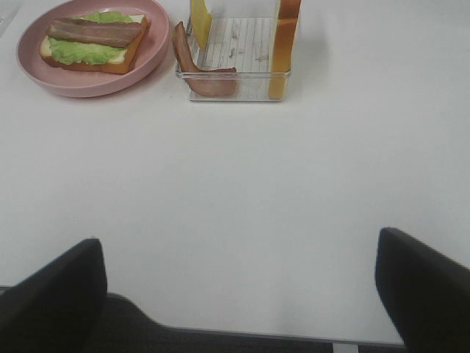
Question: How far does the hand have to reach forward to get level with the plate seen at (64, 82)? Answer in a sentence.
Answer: Only counting the approach direction, the plate seen at (64, 82) is forward of the fingertip plane by 384mm.

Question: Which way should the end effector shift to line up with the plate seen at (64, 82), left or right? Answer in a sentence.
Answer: The side of the gripper that the plate seen at (64, 82) is on is the left.

